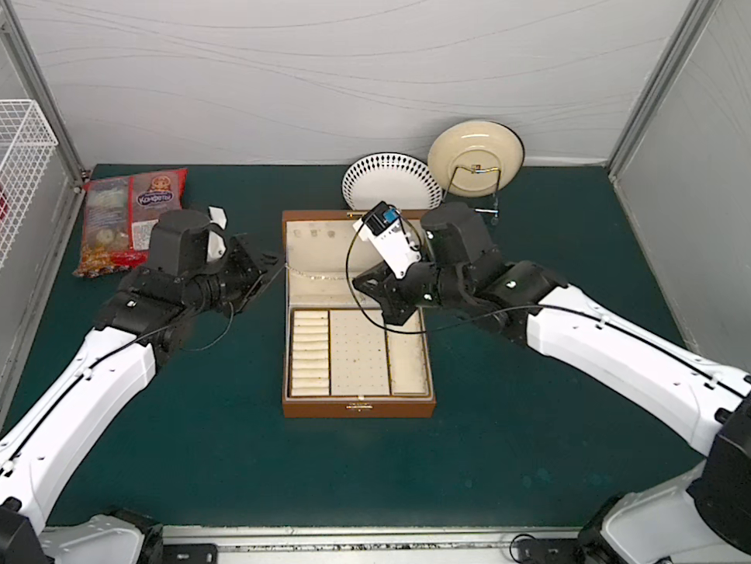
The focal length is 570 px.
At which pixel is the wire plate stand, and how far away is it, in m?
(496, 213), 1.129 m
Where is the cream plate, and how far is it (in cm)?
(471, 159), 105.5 cm
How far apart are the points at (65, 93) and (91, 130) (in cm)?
9.6
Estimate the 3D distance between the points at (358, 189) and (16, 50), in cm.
68.0
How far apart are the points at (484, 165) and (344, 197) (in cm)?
27.8
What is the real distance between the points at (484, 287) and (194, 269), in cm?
32.4
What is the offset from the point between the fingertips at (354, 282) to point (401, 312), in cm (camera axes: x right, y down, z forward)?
5.5, 2.8, -8.8
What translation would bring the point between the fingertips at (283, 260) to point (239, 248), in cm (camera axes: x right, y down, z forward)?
-4.8, -2.2, -9.4
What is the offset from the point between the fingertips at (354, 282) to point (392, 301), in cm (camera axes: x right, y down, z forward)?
4.3, 1.3, -9.9
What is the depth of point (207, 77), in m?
1.084
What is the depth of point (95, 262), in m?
1.040
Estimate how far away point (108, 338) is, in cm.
54.2
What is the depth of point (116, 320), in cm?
56.5
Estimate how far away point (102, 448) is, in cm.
51.4
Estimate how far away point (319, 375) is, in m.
0.870
